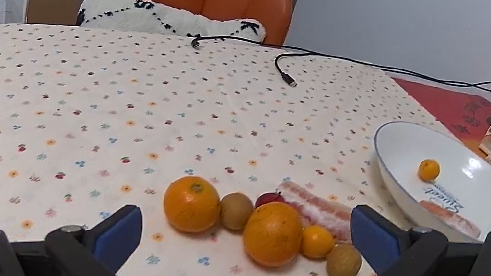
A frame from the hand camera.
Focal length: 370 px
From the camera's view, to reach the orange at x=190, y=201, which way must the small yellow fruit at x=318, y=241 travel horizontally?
Left.

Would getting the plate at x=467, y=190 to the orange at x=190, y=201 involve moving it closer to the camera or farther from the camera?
Closer.

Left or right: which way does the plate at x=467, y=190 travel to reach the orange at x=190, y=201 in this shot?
Left.

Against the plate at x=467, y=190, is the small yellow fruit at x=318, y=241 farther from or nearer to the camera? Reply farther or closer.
Closer.

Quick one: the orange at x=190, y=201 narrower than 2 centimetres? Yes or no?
No.

